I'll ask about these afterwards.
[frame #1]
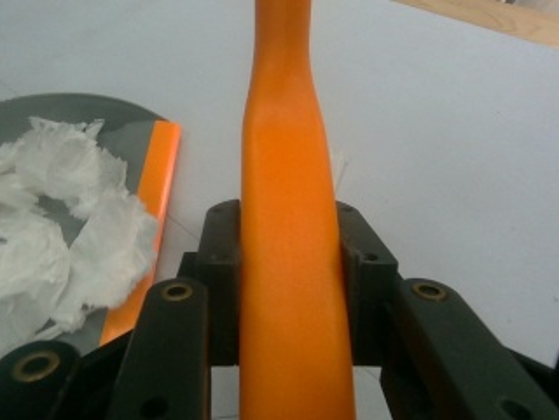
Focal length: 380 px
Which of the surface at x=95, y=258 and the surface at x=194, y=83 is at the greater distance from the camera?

The surface at x=194, y=83.

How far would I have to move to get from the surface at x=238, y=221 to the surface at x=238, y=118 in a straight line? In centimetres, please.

18.2 cm.

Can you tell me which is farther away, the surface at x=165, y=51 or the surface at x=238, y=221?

The surface at x=165, y=51.

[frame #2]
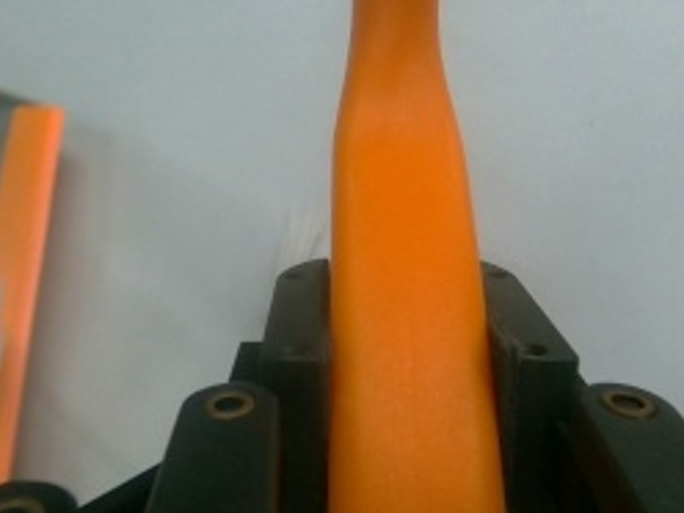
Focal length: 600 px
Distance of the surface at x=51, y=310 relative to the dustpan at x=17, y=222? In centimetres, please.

3.2 cm.

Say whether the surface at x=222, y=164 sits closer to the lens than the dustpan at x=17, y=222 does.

No.

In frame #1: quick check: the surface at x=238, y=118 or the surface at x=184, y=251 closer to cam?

The surface at x=184, y=251.

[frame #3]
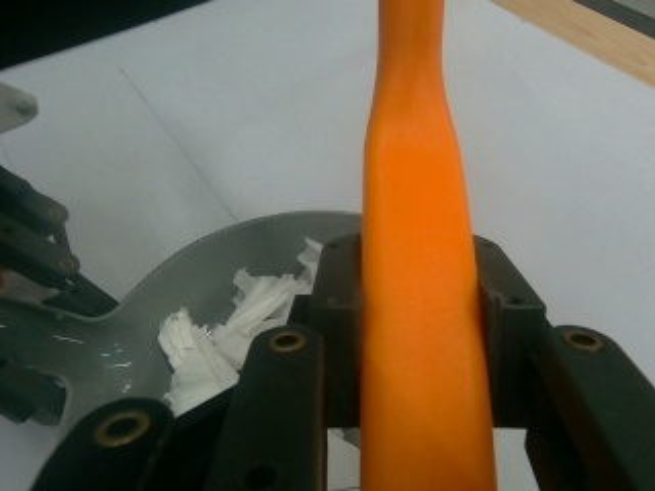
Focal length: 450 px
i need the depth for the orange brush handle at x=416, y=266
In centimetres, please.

8.7 cm.

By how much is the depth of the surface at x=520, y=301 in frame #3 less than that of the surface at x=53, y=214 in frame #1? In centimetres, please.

12.5 cm.

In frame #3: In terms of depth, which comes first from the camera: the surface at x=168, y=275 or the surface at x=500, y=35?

The surface at x=168, y=275.

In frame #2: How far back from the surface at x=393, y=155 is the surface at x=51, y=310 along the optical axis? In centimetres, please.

9.2 cm.

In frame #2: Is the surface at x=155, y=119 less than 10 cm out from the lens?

No.

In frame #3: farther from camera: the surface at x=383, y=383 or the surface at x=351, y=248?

The surface at x=351, y=248.

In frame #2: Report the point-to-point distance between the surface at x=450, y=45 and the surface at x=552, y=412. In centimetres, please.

22.2 cm.

